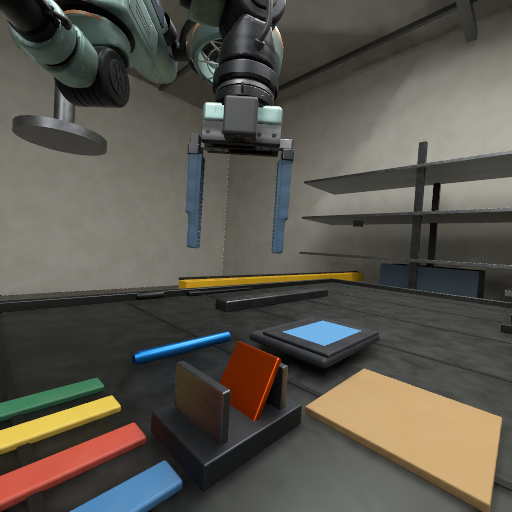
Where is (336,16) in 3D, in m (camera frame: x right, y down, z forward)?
(1.177, -3.503, 4.006)

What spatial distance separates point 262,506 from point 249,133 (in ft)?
1.042

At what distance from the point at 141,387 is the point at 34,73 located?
21.234 ft

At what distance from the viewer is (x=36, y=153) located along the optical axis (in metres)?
4.735

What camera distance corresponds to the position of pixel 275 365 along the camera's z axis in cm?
30.9

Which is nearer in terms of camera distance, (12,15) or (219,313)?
(12,15)

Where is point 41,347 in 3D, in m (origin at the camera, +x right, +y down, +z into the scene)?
(-0.392, 0.167, 0.501)

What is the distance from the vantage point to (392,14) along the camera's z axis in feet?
12.844

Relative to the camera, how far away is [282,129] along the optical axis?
6.395m

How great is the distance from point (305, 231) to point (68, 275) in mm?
4749

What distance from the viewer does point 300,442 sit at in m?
0.295

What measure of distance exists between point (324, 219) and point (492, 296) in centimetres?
248.6

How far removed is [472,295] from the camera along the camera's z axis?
2.901 m

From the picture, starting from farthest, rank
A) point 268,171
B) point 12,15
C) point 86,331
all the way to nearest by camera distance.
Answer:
point 268,171 → point 86,331 → point 12,15

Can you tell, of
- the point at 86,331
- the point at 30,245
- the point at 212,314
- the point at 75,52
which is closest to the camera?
the point at 75,52

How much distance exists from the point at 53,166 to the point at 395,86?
615.4 centimetres

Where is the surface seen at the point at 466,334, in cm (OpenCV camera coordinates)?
(58.7, 21.9, 76.4)

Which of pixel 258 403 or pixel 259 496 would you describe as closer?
pixel 259 496

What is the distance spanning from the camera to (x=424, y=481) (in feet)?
0.833

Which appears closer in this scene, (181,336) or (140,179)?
(181,336)

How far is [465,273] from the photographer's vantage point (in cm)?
294.7

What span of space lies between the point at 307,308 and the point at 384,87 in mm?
5353

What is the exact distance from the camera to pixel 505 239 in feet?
11.996
